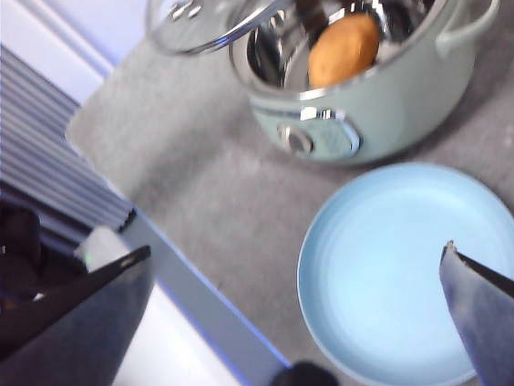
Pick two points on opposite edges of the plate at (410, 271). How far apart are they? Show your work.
Actual size ≈ 20.3 cm
Opposite edges: (348, 374), (466, 175)
Size in the image = sqrt((466 - 348)^2 + (374 - 175)^2) = 231 px
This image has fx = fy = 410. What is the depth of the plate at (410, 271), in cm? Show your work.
Distance from the camera = focal length * actual size / size in the image = 410 * 20.3 / 231 = 36.0 cm
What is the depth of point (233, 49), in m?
0.448
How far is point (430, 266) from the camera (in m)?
0.372
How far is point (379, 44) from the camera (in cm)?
46.7
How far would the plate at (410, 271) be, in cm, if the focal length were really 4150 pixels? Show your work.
Distance from the camera = focal length * actual size / size in the image = 4150 * 20.3 / 231 = 364.7 cm
